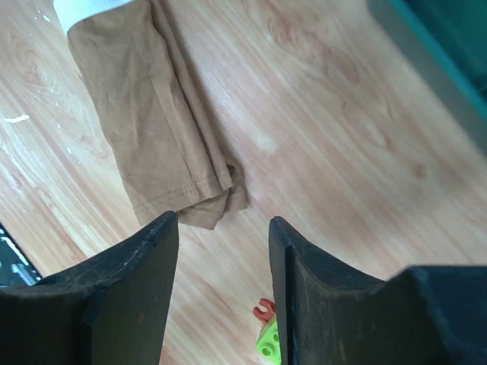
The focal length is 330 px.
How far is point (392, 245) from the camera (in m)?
0.255
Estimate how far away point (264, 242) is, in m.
0.284
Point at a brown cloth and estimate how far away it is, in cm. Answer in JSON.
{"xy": [181, 178], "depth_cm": 26.8}
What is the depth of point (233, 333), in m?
0.310
